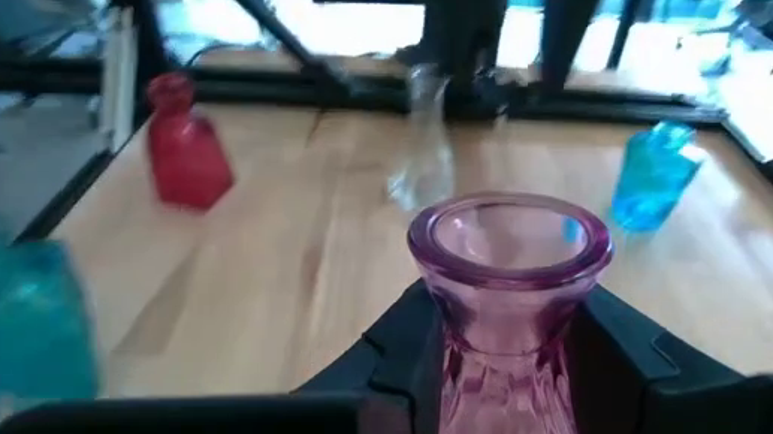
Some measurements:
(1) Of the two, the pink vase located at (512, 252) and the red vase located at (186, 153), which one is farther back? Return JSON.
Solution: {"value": "red vase"}
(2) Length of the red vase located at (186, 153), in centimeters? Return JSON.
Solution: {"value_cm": 11.9}
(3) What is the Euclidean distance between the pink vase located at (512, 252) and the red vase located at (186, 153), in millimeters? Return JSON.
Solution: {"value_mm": 401}
